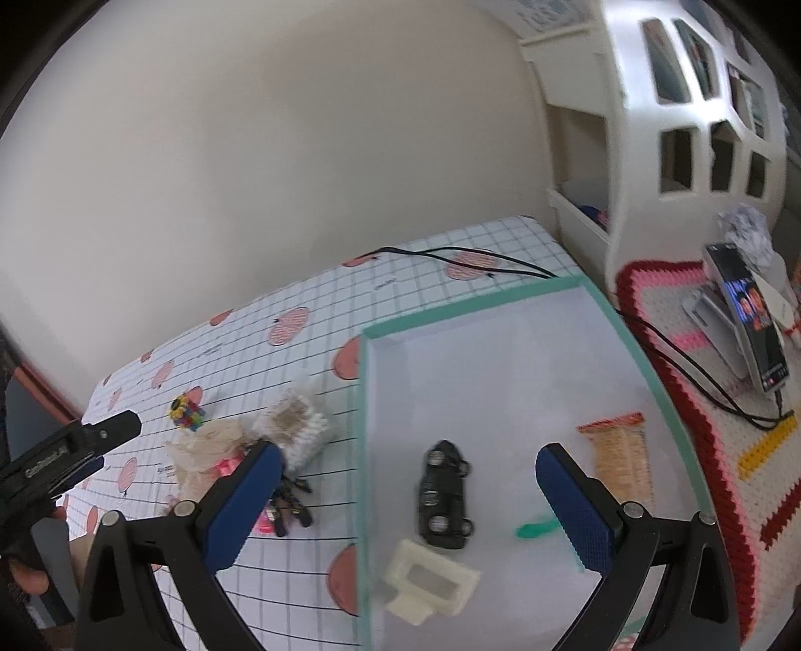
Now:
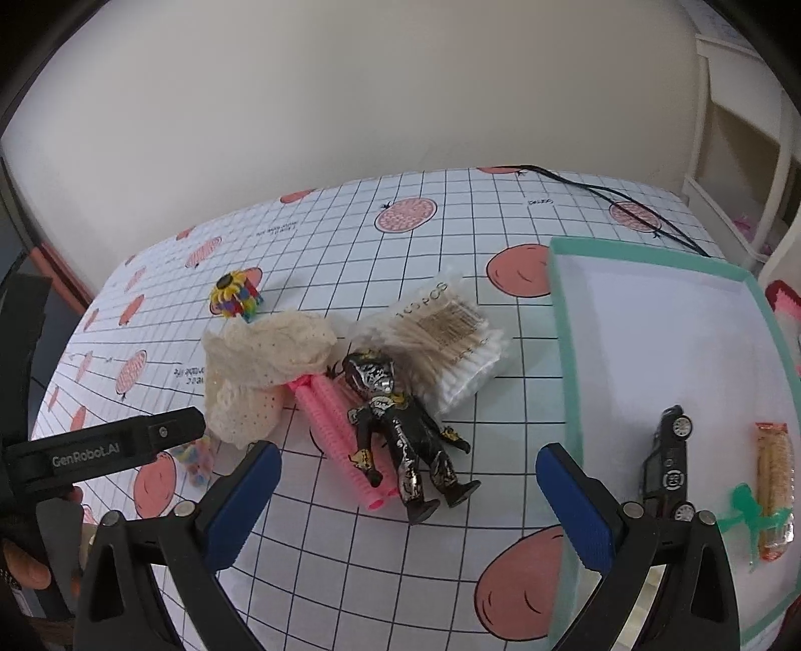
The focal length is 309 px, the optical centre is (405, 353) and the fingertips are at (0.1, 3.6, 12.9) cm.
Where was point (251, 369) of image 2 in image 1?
[193, 461]
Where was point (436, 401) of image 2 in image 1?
[286, 465]
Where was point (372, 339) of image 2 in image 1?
[256, 432]
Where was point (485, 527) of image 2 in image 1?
[328, 538]
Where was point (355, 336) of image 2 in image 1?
[249, 431]
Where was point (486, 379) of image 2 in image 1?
[320, 446]
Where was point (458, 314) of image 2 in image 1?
[296, 408]
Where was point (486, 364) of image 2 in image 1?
[310, 438]
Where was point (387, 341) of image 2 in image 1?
[261, 433]
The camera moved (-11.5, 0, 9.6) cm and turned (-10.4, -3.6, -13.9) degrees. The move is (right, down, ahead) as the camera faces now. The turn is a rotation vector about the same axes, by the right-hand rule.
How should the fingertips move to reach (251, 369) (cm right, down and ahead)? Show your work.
Same point in image 1: (193, 461)
Lens distortion: too large to triangulate
Depth ~ 15.8 cm
Right of the camera ~ -8.7 cm
Down from the camera ~ 0.9 cm
From the fingertips = (right, down, depth) - fingertips = (-8.7, 0.9, 15.8) - (0.1, 3.6, 12.9) = (-8.8, -2.7, 2.9) cm
If I closed now, would that point be between the fingertips? no
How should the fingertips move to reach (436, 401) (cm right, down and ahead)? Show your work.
Same point in image 1: (286, 465)
Lens distortion: too large to triangulate
Depth ~ 15.6 cm
Right of the camera = (x - centre x) * depth / focal length = (436 - 405) * 15.6 / 309 = 1.6 cm
Down from the camera = (y - centre y) * depth / focal length = (401 - 353) * 15.6 / 309 = 2.4 cm
From the fingertips = (right, down, depth) - fingertips = (1.6, 2.4, 15.6) - (0.1, 3.6, 12.9) = (1.5, -1.2, 2.7) cm
If I closed now, would that point be between the fingertips? no
